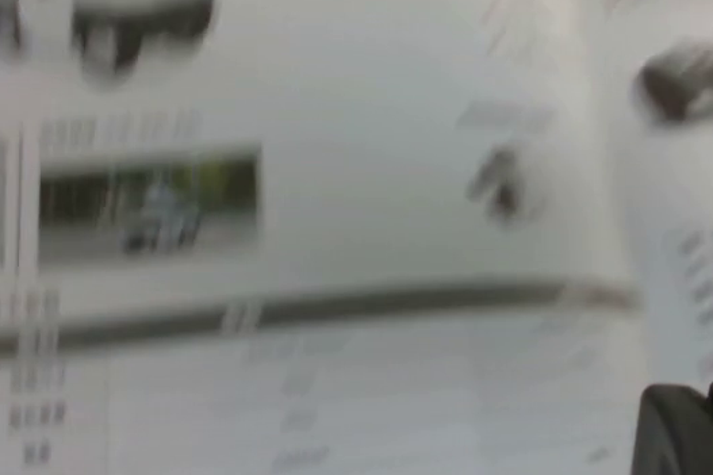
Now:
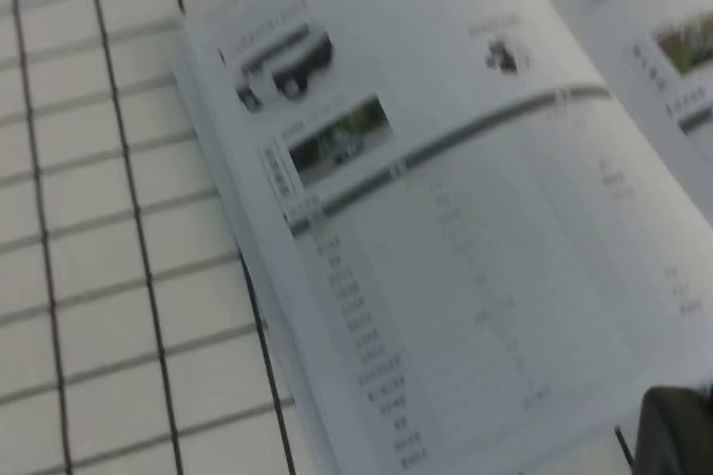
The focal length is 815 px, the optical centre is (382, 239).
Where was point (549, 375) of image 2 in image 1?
out of view
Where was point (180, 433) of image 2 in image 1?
out of view
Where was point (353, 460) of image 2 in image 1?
out of view
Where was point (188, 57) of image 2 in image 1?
out of view
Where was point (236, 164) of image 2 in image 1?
out of view
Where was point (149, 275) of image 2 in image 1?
out of view
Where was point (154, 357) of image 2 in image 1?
out of view
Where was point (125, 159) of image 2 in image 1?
out of view
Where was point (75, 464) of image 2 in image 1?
out of view
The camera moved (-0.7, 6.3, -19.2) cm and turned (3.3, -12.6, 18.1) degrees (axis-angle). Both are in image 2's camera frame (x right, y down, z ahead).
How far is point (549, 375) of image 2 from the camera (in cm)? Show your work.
Match in image 1: out of view, so can't triangulate
Depth by eye ≈ 34.2 cm
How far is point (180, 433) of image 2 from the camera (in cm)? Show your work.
Match in image 1: out of view, so can't triangulate
Depth by eye ≈ 38.1 cm
